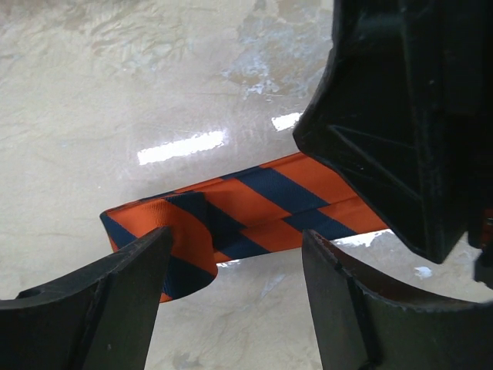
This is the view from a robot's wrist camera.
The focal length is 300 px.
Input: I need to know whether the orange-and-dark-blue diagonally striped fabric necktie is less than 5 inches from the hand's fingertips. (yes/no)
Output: yes
